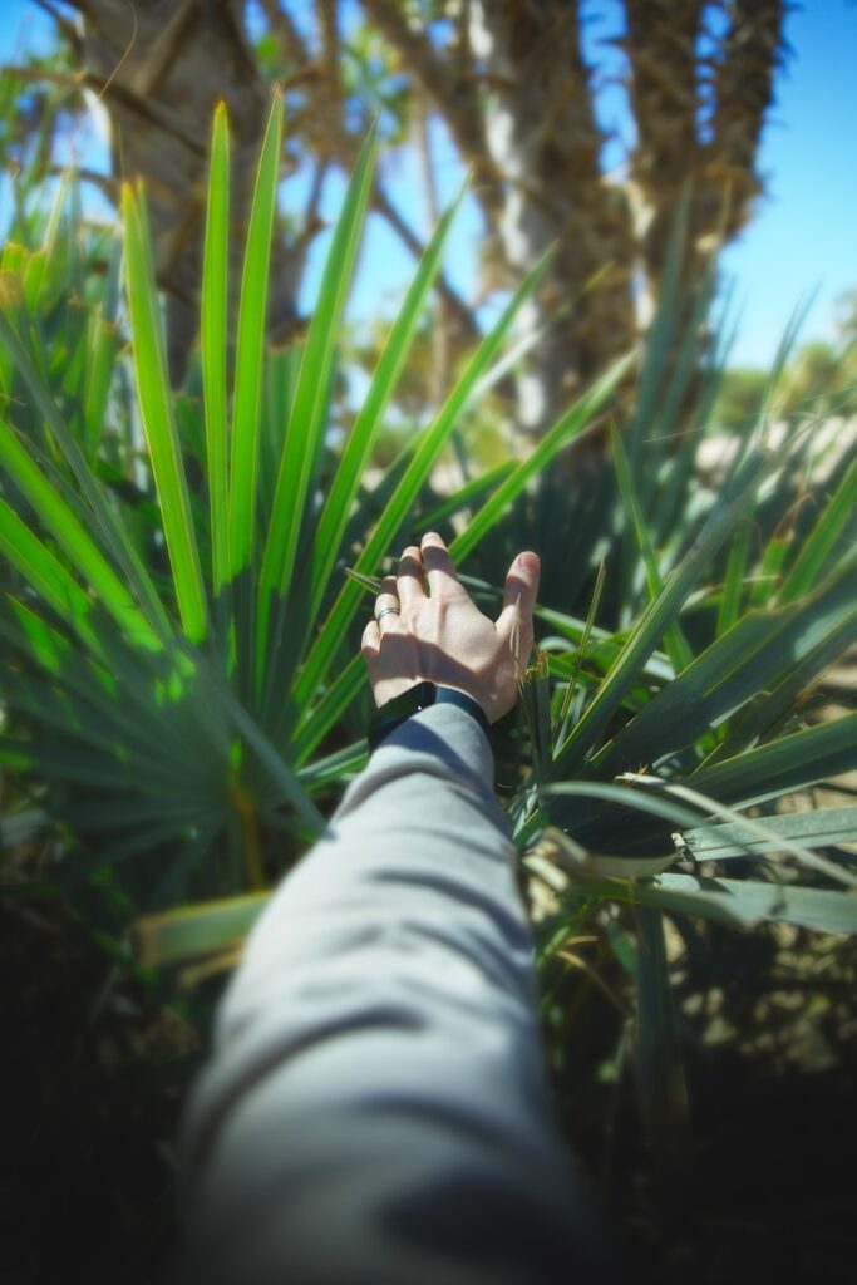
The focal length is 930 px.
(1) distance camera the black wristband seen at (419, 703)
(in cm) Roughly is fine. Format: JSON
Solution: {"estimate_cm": 54}
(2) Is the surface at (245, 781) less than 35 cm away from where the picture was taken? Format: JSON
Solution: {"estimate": false}
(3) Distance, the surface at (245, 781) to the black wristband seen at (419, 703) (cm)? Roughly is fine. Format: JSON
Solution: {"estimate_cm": 13}
